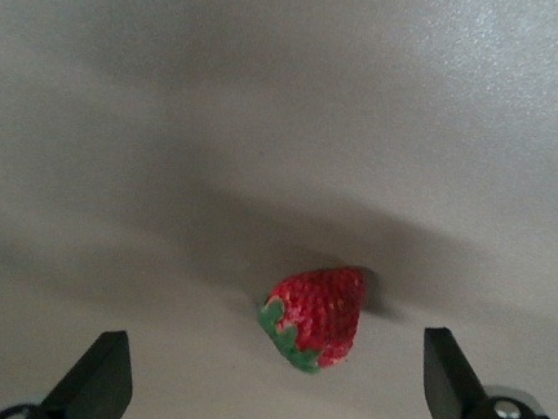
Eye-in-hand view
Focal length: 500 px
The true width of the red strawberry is 3 centimeters.
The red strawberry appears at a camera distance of 15 centimeters.
